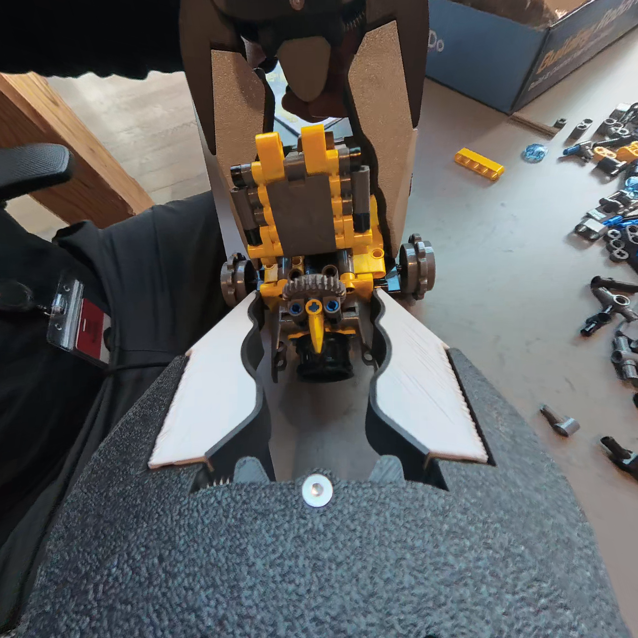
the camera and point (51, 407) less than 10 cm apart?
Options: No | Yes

No

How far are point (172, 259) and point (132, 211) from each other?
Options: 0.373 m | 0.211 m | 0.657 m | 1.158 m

0.657 m

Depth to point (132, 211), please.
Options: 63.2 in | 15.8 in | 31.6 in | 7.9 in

31.6 in

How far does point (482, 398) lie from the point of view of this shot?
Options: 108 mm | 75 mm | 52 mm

75 mm

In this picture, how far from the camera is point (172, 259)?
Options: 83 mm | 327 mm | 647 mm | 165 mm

327 mm

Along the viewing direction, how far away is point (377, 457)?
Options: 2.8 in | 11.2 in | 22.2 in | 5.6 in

5.6 in

